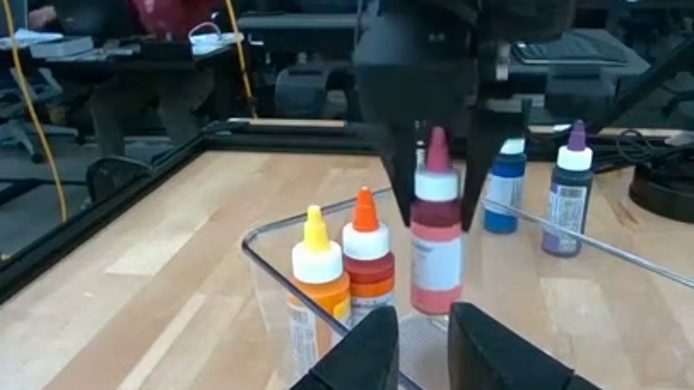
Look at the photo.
lens-to-spot at [305, 47] distance: 117.2 cm
range to the spot at [359, 310]: 32.9 cm
the spot at [255, 168] depth estimate: 73.4 cm
depth at the spot at [303, 33]: 116.6 cm
Euclidean the spot at [154, 230]–the spot at [359, 310]: 31.2 cm
